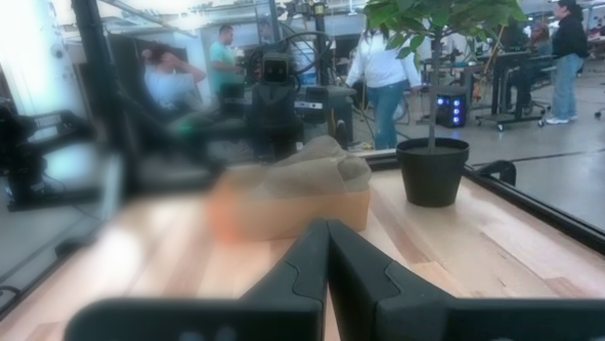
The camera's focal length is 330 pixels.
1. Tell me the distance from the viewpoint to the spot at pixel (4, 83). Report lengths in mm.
3203 millimetres
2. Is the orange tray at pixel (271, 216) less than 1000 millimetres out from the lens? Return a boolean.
true
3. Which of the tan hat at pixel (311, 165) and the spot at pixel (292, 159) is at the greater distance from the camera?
the spot at pixel (292, 159)
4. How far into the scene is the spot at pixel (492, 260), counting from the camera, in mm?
413 millimetres
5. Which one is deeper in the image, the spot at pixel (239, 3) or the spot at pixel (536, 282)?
the spot at pixel (239, 3)
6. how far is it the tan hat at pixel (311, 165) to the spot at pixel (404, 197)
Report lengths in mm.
232 millimetres
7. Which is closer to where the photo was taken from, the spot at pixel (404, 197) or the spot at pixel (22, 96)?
the spot at pixel (404, 197)
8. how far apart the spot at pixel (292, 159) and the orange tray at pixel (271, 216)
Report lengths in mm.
109 millimetres
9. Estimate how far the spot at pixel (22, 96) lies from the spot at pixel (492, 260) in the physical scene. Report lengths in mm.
4194 millimetres
